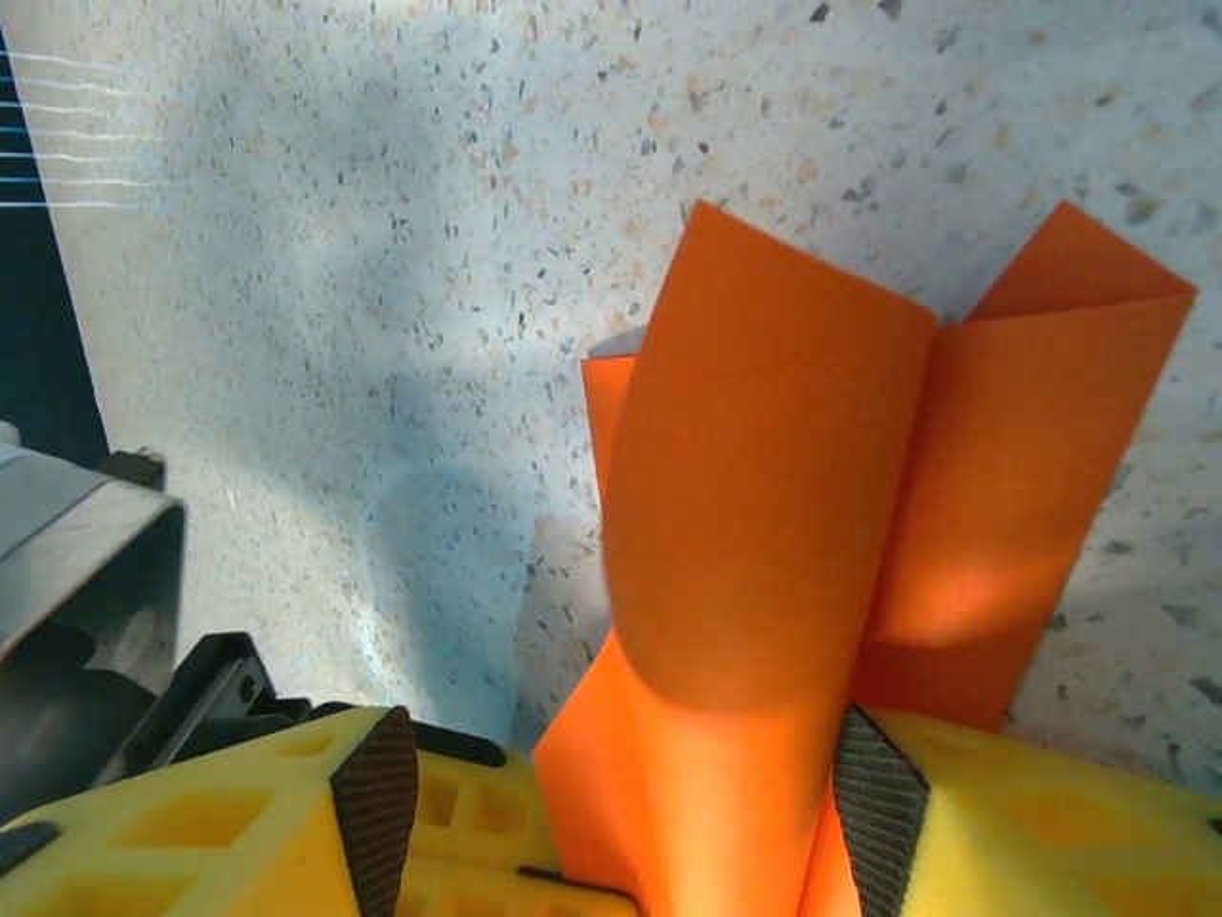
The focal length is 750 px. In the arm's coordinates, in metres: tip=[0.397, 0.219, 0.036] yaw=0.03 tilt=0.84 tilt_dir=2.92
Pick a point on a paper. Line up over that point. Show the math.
Paper: pixel (785, 535)
Spot straight below the gripper: (645, 731)
Error right in the image ≈ 0.016 m
Error up in the image ≈ 0.030 m
Image right, in the arm's axes = (cos(yaw), sin(yaw)) = (cos(0.03), sin(0.03)) = (1.000, 0.030)
Image up, in the arm's axes = (-sin(yaw), cos(yaw)) = (-0.030, 1.000)
Move = error right × image right + error up × image up = 0.016 × (1.000, 0.030) + 0.030 × (-0.030, 1.000) = (0.015, 0.030) m
Target = tip + move = (0.397, 0.219) + (0.015, 0.030) = (0.412, 0.249) m
Length of the move = √(0.015² + 0.030²) = 0.034 m
Lined up before moving (within 0.02 m)? 0.034 ≥ 0.02, so no
